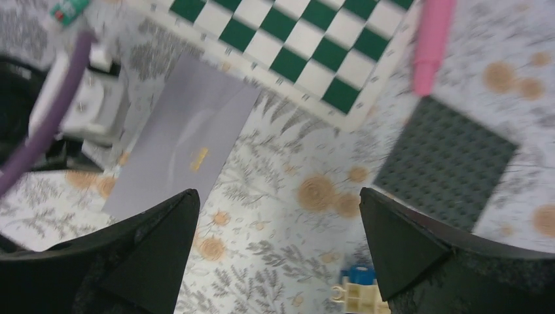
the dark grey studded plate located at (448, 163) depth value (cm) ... 33.1
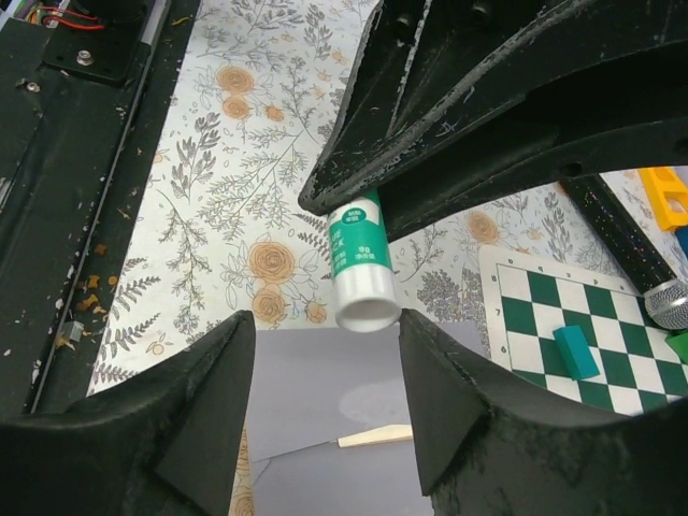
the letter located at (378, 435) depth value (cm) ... 35.0
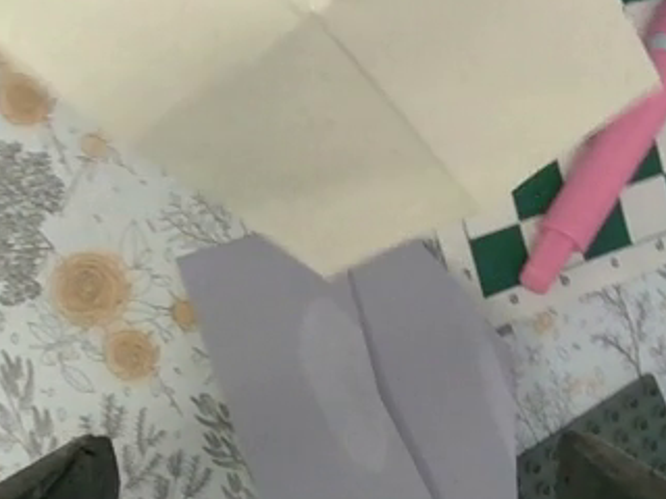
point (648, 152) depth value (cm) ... 59.3
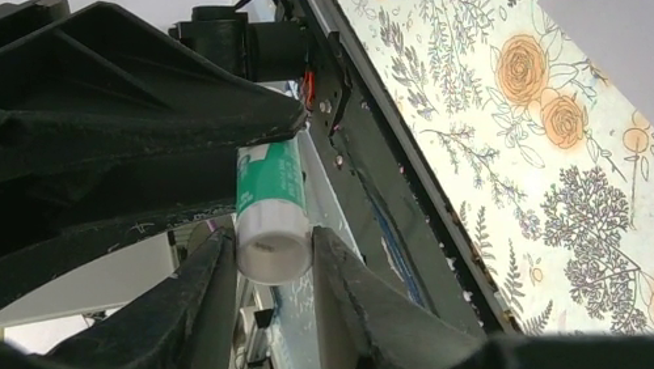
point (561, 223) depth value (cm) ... 31.5
